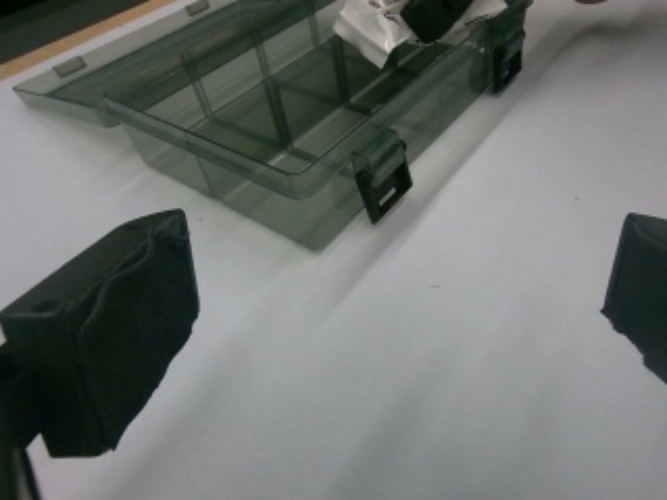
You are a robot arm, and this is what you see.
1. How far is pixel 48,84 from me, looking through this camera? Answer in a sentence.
I'd say 0.33 m.
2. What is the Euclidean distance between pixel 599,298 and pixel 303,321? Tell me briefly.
Approximately 0.10 m.
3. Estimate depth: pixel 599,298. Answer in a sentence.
Pixel 599,298 sits about 0.15 m away.
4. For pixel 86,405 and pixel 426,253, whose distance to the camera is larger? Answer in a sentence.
Pixel 426,253 is the more distant one.
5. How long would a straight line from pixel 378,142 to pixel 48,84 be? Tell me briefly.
approx 0.27 m
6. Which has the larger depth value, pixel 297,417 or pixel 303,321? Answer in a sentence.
Pixel 303,321 is the farther one.
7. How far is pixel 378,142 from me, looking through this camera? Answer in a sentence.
It's about 0.17 m away.
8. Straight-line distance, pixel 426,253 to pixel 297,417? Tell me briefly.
Close to 0.08 m.
